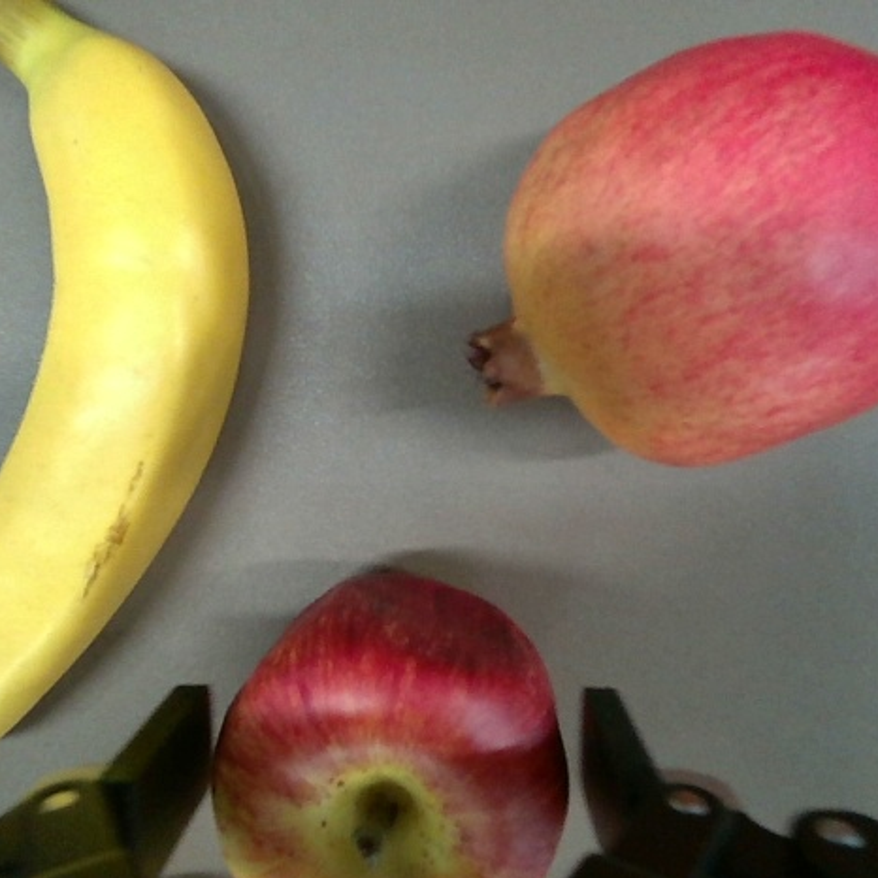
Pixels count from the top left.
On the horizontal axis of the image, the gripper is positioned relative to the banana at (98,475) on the right.
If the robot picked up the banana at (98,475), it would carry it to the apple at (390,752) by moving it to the right in the frame.
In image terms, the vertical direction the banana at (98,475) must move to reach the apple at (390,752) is down.
